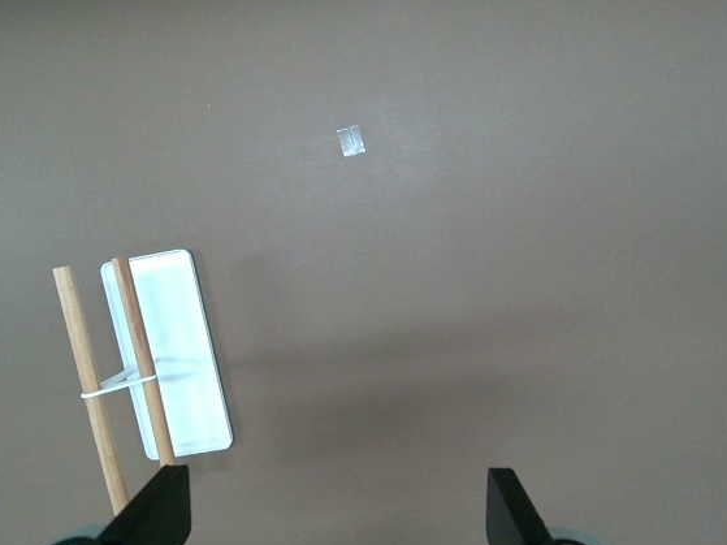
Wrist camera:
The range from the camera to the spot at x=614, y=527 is five hundred eighty millimetres.
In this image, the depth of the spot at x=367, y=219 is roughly five hundred sixty-two millimetres.
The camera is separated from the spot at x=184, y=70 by five hundred fifty-seven millimetres.
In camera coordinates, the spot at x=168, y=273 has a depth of five hundred seventy-four millimetres.
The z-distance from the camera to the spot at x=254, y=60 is five hundred fifty-two millimetres.
